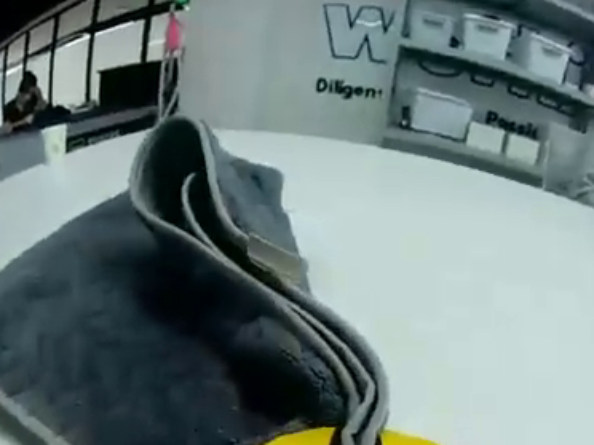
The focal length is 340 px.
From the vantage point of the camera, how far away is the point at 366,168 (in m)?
0.633

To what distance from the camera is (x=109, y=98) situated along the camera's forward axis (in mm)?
3143

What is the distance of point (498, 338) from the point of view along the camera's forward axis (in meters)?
0.200

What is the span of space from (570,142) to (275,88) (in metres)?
2.055

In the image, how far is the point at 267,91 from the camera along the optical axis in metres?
2.520

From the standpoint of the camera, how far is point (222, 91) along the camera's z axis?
253.9 cm

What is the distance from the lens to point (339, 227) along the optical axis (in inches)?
14.19

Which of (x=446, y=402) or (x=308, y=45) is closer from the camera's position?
(x=446, y=402)

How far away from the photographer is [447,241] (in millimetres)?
349

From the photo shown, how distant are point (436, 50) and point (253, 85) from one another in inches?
56.38

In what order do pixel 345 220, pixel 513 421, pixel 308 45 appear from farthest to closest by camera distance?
pixel 308 45, pixel 345 220, pixel 513 421

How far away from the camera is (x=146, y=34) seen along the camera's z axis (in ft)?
10.319

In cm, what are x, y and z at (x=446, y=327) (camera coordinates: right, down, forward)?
(10.4, 7.2, 21.1)

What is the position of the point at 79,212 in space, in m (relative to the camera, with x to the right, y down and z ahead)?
(-0.280, -0.024, 0.368)

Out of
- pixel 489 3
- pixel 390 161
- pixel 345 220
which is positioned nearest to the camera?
pixel 345 220

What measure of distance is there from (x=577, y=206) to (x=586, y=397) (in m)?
0.806

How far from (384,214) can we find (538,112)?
97.76 inches

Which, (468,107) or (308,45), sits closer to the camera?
(468,107)

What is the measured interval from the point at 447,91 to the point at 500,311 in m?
2.421

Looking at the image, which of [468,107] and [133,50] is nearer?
[468,107]

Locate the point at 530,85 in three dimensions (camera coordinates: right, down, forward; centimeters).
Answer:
(155.9, -104.8, 180.8)

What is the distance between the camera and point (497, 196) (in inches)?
23.01

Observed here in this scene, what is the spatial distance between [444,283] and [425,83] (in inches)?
93.68
